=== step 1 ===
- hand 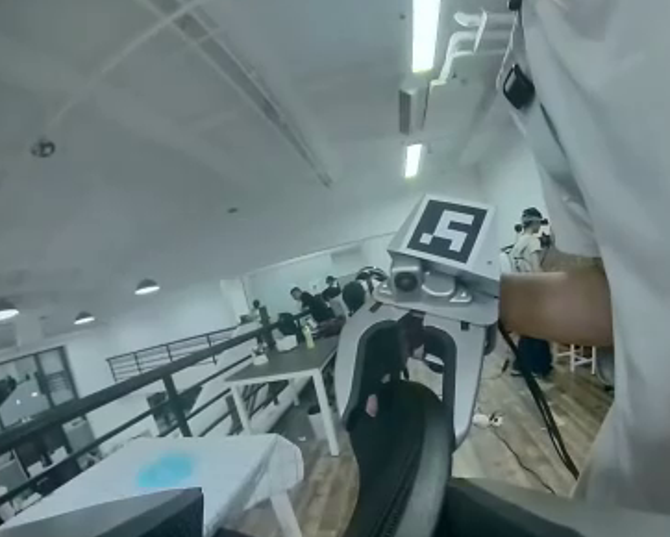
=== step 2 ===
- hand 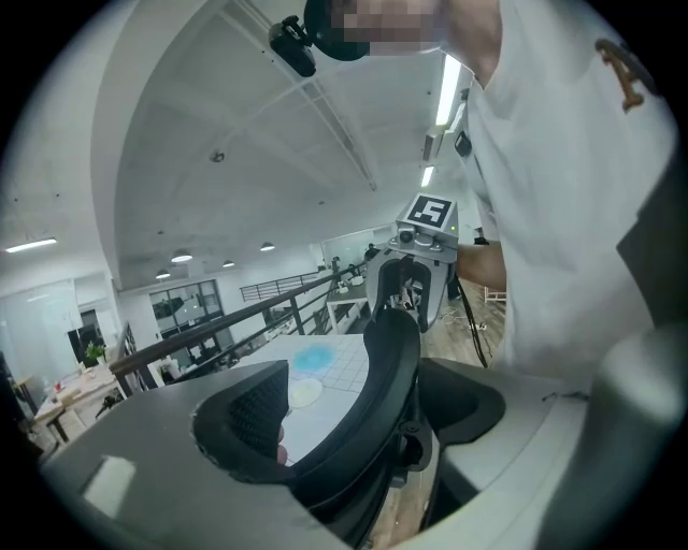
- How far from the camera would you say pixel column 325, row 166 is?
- Somewhere near 11.7 feet.
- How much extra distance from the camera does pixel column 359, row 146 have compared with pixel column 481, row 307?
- That's about 1.5 feet.
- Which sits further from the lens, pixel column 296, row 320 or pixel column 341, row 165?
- Pixel column 341, row 165 is farther.
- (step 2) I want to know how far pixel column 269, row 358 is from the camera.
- 3.1 feet or so.
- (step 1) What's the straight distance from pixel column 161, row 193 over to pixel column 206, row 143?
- roughly 4.6 feet
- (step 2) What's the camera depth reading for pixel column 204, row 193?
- 9.4 feet from the camera.
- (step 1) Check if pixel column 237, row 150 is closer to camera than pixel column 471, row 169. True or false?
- true
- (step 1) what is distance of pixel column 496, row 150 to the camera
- That's 14.9 feet.
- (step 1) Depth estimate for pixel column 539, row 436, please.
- About 5.2 feet from the camera.
